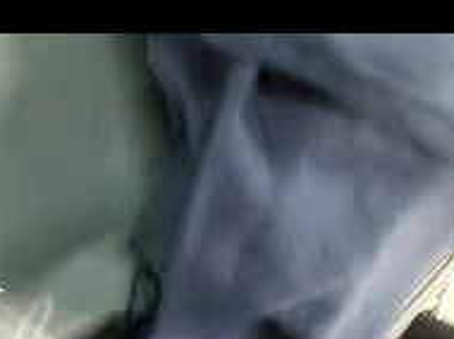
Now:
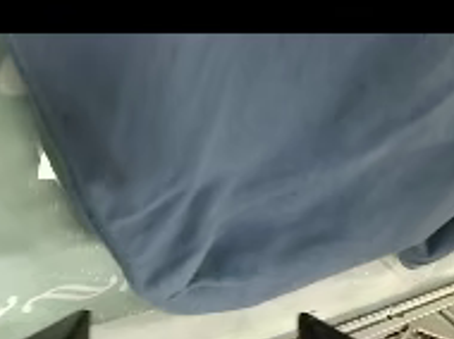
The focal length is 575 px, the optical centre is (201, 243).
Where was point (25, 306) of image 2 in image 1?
out of view
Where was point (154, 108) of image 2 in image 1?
out of view
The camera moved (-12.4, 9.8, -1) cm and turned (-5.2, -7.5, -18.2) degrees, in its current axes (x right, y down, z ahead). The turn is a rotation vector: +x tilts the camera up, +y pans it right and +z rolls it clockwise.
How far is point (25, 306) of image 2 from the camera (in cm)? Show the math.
Same point in image 1: out of view, so can't triangulate
Estimated depth ≈ 19.0 cm
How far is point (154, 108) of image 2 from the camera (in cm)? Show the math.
Same point in image 1: out of view, so can't triangulate
Estimated depth ≈ 16.0 cm
